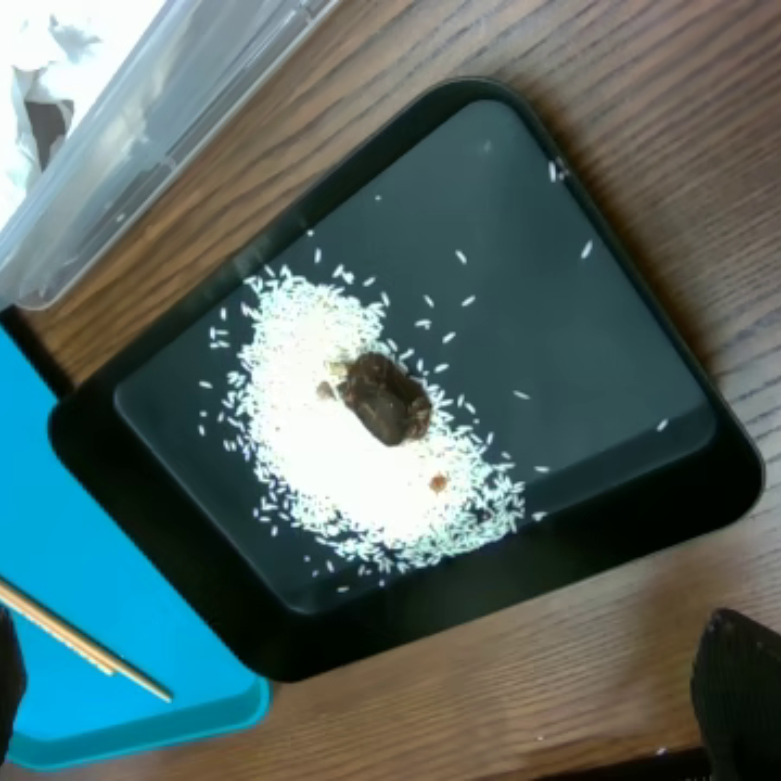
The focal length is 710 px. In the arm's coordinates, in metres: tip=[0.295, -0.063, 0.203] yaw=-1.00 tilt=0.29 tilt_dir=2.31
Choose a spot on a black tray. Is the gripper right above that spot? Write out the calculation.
Black tray: pixel (454, 185)
Spot straight below the gripper: (511, 243)
Gap right in the image ≈ -0.023 m
Gap up in the image ≈ 0.021 m
Image right, in the arm's axes = (cos(yaw), sin(yaw)) = (cos(-1.00), sin(-1.00)) = (0.540, -0.841)
Image up, in the arm's axes = (-sin(yaw), cos(yaw)) = (0.841, 0.540)
Move = gap right · image right + gap up · image up = -0.023 · (0.540, -0.841) + 0.021 · (0.841, 0.540) = (0.005, 0.031) m
New position = tip + move = (0.295, -0.063) + (0.005, 0.031) = (0.300, -0.032) m
Distance to move = √(0.005² + 0.031²) = 0.031 m
Lined up (within 0.02 m)? 0.031 ≥ 0.02, so no
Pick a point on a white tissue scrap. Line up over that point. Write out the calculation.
White tissue scrap: pixel (16, 53)
Spot straight below the gripper: (511, 243)
Gap right in the image ≈ -0.185 m
Gap up in the image ≈ 0.065 m
Image right, in the arm's axes = (cos(yaw), sin(yaw)) = (cos(-1.00), sin(-1.00)) = (0.540, -0.841)
Image up, in the arm's axes = (-sin(yaw), cos(yaw)) = (0.841, 0.540)
Move = gap right · image right + gap up · image up = -0.185 · (0.540, -0.841) + 0.065 · (0.841, 0.540) = (-0.045, 0.191) m
New position = tip + move = (0.295, -0.063) + (-0.045, 0.191) = (0.250, 0.128) m
Distance to move = √((-0.045)² + 0.191²) = 0.196 m
Lined up already (within 0.02 m)? 0.196 ≥ 0.02, so no
